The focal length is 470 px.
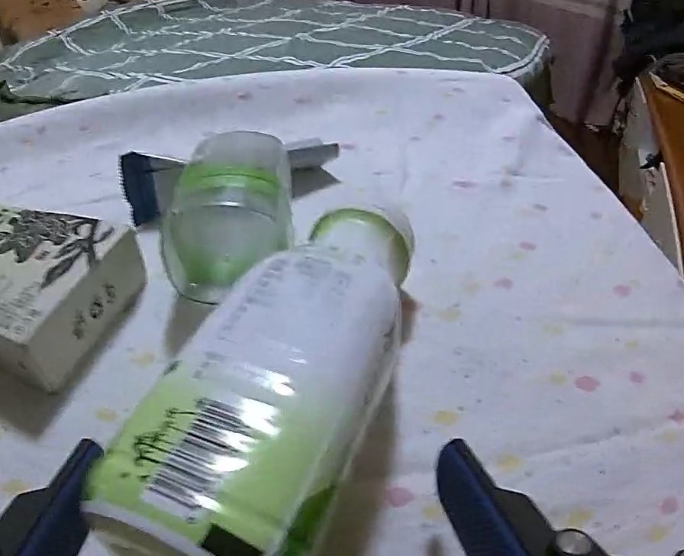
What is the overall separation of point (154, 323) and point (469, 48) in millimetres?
1459

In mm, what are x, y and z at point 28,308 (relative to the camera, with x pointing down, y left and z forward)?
(9, 113, 143)

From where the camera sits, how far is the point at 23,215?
0.625 feet

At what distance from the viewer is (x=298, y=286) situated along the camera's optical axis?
12.5 centimetres

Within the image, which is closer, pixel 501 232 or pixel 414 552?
pixel 414 552

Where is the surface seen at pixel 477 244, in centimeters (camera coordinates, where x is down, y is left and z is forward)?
(-1.7, -6.8, 22.9)

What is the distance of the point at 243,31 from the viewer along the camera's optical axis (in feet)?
4.976

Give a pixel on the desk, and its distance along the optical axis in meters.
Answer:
(543, 298), 0.202 meters

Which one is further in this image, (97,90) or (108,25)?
(108,25)

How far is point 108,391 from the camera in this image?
0.509 feet

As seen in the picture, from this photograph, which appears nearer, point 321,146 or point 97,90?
point 321,146

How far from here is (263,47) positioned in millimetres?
1286

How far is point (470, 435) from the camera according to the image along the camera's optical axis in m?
0.149

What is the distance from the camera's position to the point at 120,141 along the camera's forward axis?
12.29 inches

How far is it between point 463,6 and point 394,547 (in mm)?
3031

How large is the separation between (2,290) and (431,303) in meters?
0.177

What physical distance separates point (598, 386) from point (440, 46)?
139.0 cm

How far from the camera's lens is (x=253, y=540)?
0.075 m
